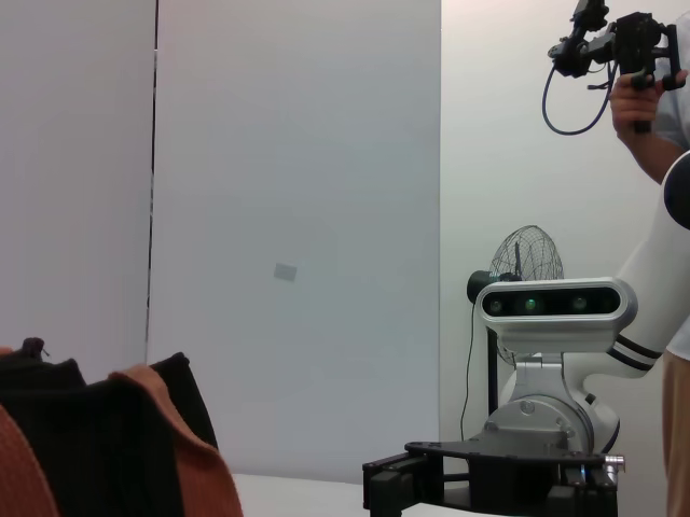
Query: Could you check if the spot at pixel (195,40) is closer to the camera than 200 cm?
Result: Yes.
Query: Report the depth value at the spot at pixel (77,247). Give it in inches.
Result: About 30.4 in.
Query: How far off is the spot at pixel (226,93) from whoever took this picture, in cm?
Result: About 88.1 cm.
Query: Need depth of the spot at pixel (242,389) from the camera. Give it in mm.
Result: About 861 mm.
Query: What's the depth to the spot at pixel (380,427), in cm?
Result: About 82.1 cm.
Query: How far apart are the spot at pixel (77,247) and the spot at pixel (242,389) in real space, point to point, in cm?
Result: About 27.2 cm.
